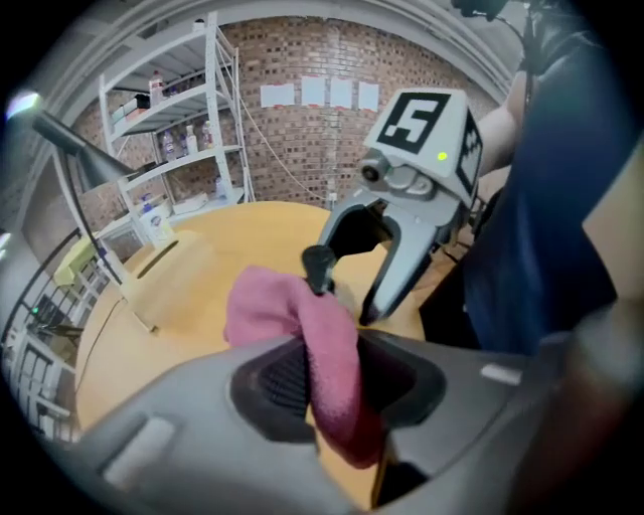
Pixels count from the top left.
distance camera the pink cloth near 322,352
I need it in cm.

7.5

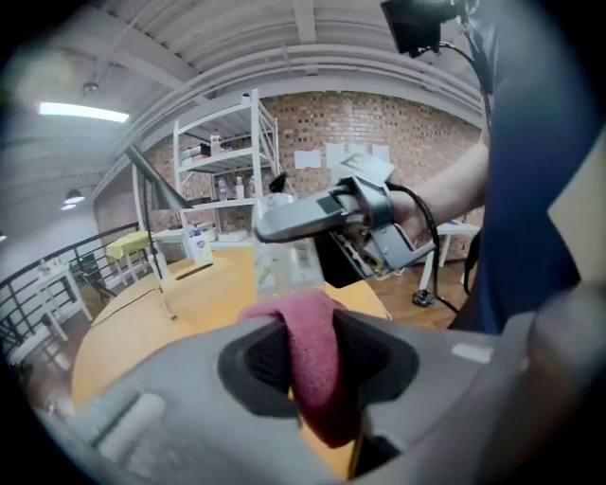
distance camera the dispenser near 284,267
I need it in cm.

11.5

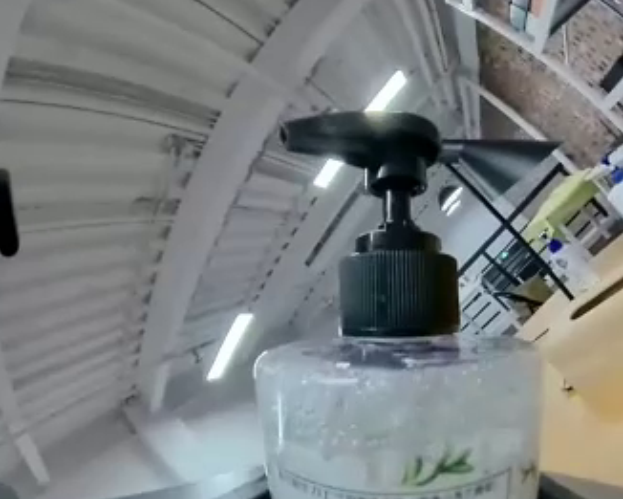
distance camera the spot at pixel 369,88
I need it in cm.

281.1

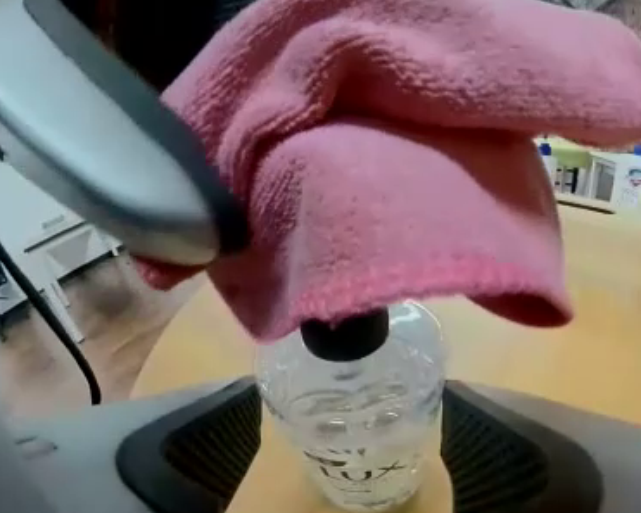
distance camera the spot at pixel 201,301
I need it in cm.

35.9

